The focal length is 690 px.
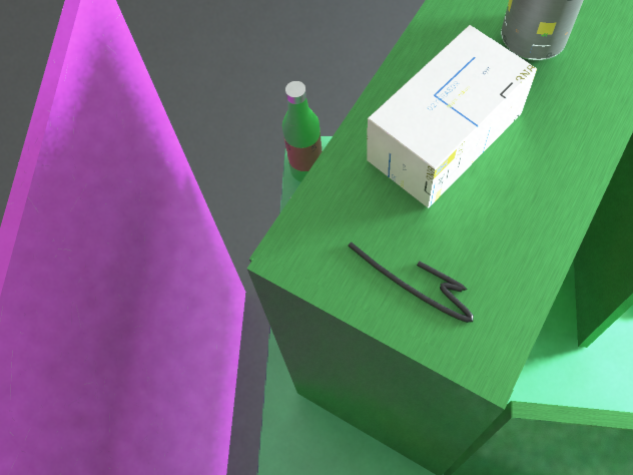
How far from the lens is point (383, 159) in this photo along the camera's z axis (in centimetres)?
60.9

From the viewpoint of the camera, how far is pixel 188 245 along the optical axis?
4.624ft

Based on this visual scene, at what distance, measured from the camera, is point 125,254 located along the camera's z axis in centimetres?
105.1

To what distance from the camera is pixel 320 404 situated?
1027mm

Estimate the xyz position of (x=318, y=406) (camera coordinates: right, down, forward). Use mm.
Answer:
(2, 255, 1047)

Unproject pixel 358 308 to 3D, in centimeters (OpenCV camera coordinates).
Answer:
(3.5, 5.9, 57.7)

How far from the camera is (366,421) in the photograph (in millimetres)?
933

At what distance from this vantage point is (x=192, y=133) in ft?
7.603

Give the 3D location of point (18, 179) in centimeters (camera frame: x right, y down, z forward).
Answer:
(-32.5, -6.3, 75.8)

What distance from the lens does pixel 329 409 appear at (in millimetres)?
1021

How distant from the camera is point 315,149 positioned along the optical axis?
3.701ft

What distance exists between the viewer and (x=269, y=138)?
7.515 feet

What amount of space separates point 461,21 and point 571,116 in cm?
15.4
